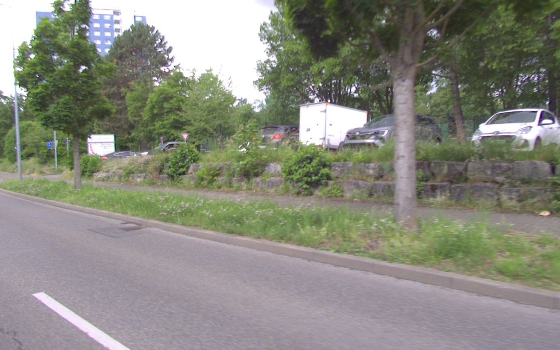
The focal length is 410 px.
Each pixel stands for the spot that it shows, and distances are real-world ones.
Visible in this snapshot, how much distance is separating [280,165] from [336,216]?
6.67 m

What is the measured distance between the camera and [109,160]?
27821 mm

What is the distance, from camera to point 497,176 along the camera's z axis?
9.17 metres

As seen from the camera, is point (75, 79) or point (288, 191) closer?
point (288, 191)

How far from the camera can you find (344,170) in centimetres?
1201

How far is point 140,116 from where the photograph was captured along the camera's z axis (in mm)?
53389

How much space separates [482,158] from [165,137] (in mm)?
42799

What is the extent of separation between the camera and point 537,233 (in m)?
6.29

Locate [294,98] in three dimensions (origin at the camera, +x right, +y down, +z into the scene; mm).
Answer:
(1238, -6551, 35792)

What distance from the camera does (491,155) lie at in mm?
9755

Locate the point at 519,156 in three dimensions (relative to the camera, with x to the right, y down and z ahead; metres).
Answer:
(5.35, -0.40, 9.17)

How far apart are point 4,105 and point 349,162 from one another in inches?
2530

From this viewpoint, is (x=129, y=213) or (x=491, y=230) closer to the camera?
(x=491, y=230)

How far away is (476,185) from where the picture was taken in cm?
925

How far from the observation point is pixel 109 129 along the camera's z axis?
57.6 metres

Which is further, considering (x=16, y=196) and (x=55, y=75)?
(x=16, y=196)

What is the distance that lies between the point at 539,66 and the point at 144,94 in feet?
141

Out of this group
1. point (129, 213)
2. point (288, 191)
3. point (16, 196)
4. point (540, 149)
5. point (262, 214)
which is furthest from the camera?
point (16, 196)

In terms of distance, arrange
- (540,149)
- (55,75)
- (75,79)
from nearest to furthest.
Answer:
1. (540,149)
2. (55,75)
3. (75,79)

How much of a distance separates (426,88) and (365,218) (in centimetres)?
2541

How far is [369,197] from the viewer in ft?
36.1

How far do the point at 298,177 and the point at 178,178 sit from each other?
7.55 meters

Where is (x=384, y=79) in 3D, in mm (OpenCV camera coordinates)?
(6905, -6153, 26899)
